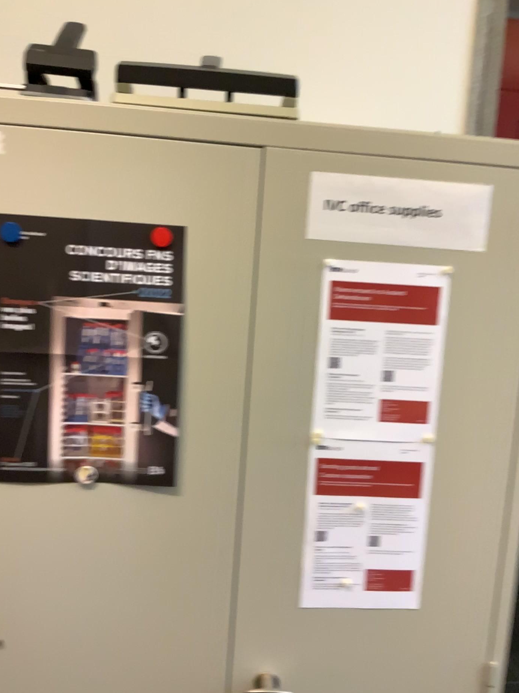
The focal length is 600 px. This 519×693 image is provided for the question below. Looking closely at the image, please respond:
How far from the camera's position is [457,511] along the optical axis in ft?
3.42

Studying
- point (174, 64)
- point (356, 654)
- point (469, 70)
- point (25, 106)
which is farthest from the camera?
point (469, 70)

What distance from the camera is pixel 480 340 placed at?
1.01m

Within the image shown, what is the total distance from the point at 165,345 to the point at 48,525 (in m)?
0.35

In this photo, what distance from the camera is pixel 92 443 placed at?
97 cm

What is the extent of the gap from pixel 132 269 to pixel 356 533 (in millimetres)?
578

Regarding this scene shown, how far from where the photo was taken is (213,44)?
1408 millimetres

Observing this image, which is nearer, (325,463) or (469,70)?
(325,463)

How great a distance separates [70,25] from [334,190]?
0.57 m

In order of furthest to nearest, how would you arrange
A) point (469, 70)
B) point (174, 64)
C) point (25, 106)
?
point (469, 70) > point (174, 64) > point (25, 106)

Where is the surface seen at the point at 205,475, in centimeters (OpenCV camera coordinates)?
(-9, 21, 100)

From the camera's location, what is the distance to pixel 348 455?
3.32 ft

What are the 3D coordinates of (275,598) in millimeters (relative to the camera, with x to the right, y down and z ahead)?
(27, 430, 1034)

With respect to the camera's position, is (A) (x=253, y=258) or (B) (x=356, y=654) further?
(B) (x=356, y=654)

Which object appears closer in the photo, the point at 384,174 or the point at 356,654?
the point at 384,174

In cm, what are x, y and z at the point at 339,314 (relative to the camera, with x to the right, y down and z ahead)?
(13, -5, 98)

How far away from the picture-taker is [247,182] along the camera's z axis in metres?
0.95

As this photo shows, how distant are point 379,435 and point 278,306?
276 mm

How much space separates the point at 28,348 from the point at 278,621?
2.03 ft

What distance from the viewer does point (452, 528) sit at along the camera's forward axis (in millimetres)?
1046

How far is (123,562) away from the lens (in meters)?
1.00

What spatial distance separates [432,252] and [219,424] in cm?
45

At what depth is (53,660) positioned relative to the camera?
1.01 meters
